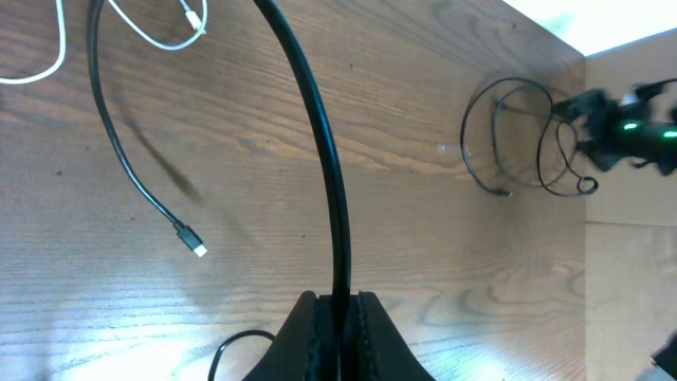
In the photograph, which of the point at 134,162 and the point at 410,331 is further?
the point at 410,331

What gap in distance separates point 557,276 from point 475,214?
1.081ft

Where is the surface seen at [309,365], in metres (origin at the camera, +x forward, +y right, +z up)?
(0.062, -0.006, -0.032)

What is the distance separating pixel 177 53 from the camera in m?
0.323

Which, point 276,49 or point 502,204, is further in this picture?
point 502,204

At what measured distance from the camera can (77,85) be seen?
279 mm

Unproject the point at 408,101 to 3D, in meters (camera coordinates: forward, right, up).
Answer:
(0.497, 0.098, 0.129)

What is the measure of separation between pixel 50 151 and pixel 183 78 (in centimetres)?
12.4

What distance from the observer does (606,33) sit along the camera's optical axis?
0.758 m

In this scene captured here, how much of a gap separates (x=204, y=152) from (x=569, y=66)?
2.828 feet

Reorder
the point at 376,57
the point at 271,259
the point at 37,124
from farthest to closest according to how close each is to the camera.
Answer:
the point at 376,57 > the point at 271,259 > the point at 37,124

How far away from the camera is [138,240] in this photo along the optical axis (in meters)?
0.301

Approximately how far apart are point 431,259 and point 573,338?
0.530 meters

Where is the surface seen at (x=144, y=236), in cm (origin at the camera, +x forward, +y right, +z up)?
(30.4, -17.5, -4.1)

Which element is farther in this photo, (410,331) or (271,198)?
(410,331)

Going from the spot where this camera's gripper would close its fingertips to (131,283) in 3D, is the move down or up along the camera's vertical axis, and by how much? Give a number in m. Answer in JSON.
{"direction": "down", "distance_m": 0.047}

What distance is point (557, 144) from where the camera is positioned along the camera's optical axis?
2.490ft

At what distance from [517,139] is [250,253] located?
558mm

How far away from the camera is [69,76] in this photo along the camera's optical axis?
27.6 cm

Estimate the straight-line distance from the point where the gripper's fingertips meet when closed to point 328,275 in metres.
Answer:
0.324

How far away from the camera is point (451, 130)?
0.548 metres

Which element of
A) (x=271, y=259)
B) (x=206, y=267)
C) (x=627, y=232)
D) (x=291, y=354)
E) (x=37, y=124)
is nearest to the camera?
(x=291, y=354)

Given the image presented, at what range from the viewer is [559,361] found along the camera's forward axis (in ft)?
2.412

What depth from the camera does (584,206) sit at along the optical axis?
2.716 ft

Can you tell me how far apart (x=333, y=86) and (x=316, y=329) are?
15.02 inches

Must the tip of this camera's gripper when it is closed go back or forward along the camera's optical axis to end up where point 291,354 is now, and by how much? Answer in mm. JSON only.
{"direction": "back", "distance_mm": 33}

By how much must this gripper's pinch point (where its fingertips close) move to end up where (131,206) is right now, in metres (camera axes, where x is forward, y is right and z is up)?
(0.203, -0.183, 0.019)
